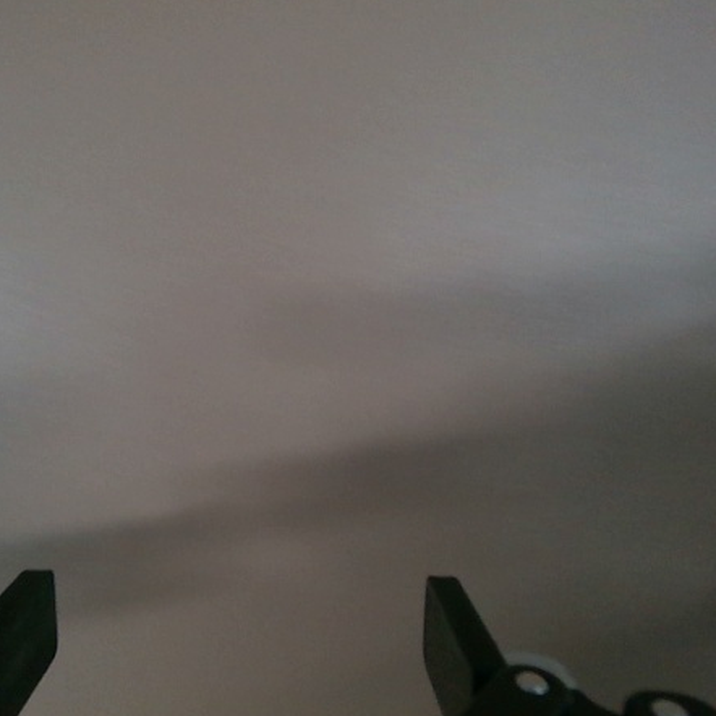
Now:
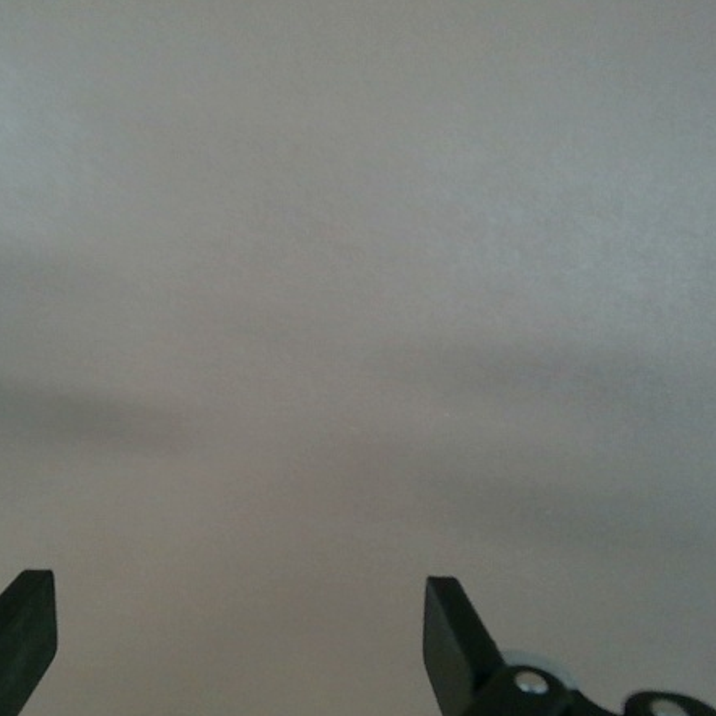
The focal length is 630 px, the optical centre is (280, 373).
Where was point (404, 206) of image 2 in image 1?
[663, 279]
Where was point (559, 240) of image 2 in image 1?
out of view
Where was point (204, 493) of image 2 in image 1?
hidden
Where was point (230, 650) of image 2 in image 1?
out of view
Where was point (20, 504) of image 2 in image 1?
out of view
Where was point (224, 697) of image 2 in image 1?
out of view
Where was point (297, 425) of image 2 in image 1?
[606, 585]
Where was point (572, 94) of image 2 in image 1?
out of view
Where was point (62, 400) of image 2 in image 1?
[308, 654]
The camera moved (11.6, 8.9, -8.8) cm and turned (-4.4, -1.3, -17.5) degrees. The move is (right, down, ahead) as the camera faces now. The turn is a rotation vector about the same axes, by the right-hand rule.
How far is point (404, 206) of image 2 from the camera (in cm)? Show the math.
Same point in image 1: (663, 279)
Lens distortion: small
Corrected for the turn = (663, 279) rotated by (4.4, 1.3, 17.5) degrees = (704, 353)
Disparity in x = 704 - 404 = 300 px
Pixels from centre = 704 - 280 = 424 px
Depth = (focal length * move right - pixels from centre * move ahead) / disparity = (630 * 11.6 - 424 * (-8.8)) / 300 = (7308 - (-3731.2)) / 300 = 11039.2 / 300 = 36.8 cm
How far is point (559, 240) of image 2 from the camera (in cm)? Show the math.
Same point in image 1: out of view, so can't triangulate
Depth ≈ 37.0 cm
